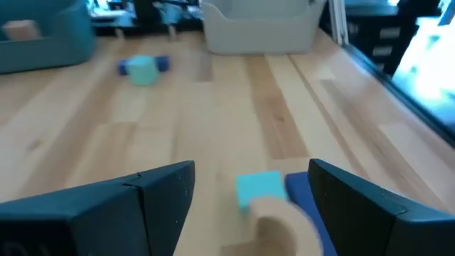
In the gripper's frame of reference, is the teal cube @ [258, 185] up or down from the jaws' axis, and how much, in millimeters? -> It's 43 millimeters down in the gripper's frame.
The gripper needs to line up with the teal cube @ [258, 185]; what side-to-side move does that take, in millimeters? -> It comes to 11 millimeters to the right.
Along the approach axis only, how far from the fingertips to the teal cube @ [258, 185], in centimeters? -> Close to 5.3 centimeters.
